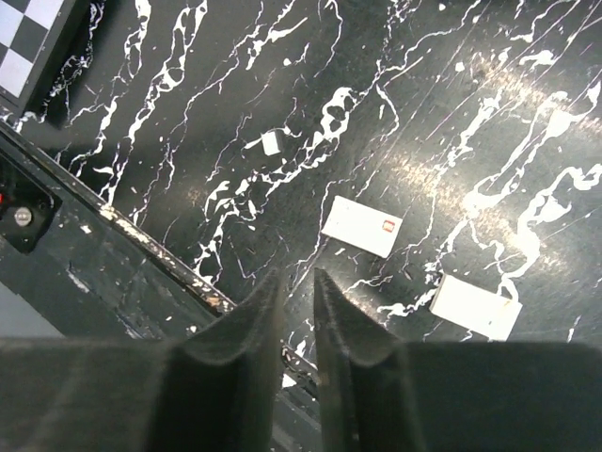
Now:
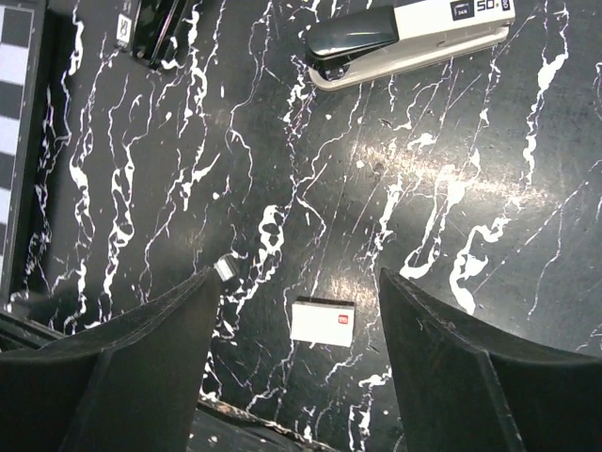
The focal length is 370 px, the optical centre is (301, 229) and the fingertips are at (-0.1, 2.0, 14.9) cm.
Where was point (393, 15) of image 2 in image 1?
out of view
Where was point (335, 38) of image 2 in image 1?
out of view
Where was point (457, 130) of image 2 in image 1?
[584, 56]
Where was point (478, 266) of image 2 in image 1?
[557, 213]
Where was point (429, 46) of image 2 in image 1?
out of view
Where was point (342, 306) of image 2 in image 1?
[390, 215]
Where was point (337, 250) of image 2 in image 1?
[403, 153]
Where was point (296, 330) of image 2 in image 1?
[330, 226]
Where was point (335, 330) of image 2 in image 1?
[375, 236]
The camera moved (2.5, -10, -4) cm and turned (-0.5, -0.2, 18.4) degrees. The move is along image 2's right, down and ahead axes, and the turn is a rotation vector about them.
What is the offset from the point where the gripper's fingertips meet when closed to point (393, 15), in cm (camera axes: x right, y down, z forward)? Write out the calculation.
Match in image 1: out of view, so can't triangulate
Depth ~ 25.0 cm
Right of the camera ~ 6.3 cm
Down from the camera ~ -14.6 cm
From the fingertips = (right, down, depth) - fingertips = (6.3, -14.6, 25.0) - (-0.1, 2.0, 14.9) = (6.4, -16.6, 10.1) cm
Between the fingers? no
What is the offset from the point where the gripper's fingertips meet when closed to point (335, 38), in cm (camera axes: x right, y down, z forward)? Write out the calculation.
Match in image 1: out of view, so can't triangulate
Depth ~ 25.1 cm
Right of the camera = (x - centre x) * depth / focal length = (335 - 301) * 25.1 / 370 = 2.3 cm
Down from the camera = (y - centre y) * depth / focal length = (38 - 229) * 25.1 / 370 = -13.0 cm
From the fingertips = (right, down, depth) - fingertips = (2.3, -13.0, 25.1) - (-0.1, 2.0, 14.9) = (2.4, -15.0, 10.2) cm
Between the fingers? no
